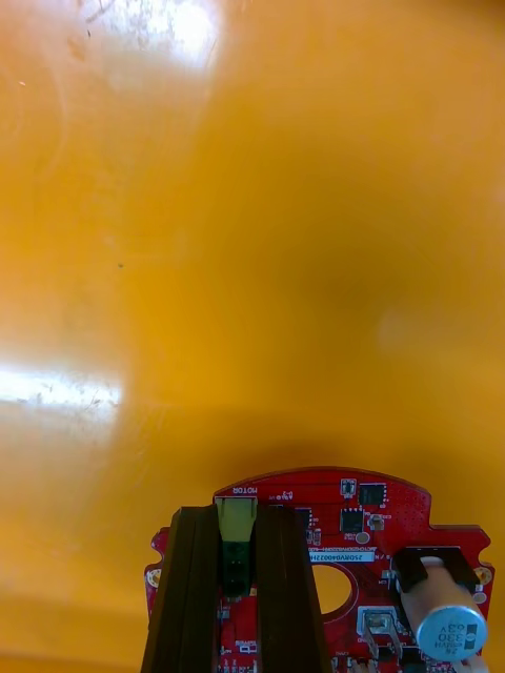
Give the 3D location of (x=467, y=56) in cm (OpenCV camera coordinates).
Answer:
(4.7, -5.7, 8.6)

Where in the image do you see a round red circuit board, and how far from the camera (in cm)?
(363, 505), 11.0 cm

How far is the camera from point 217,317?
110 millimetres

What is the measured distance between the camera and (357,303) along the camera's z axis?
0.11m

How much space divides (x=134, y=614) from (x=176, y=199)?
16.3cm

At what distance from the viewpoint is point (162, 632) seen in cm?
7.0

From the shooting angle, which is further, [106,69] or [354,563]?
[354,563]

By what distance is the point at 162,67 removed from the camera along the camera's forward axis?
8.6cm

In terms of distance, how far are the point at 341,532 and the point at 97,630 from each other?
4.88 inches

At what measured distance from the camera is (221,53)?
3.35 inches

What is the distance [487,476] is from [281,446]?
0.232 ft

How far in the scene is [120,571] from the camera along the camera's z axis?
15.3 cm

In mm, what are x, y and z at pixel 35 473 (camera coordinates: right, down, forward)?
(-67, 47, 132)

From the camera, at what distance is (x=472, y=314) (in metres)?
0.11

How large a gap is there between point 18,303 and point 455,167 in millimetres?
113

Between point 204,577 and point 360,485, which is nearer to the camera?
point 204,577

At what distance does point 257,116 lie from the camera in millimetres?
90

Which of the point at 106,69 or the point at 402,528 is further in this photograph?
the point at 402,528
